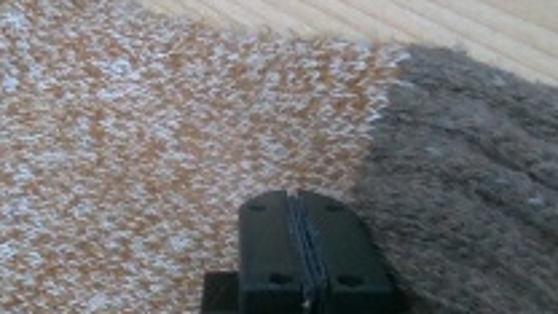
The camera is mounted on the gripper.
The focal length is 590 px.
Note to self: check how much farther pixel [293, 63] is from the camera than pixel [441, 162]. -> 3 cm
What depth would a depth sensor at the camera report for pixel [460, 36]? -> 16 cm
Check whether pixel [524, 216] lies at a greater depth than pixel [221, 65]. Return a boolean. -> false
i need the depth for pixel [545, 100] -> 13 cm
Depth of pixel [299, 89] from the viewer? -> 14 cm
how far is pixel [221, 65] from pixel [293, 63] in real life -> 2 cm
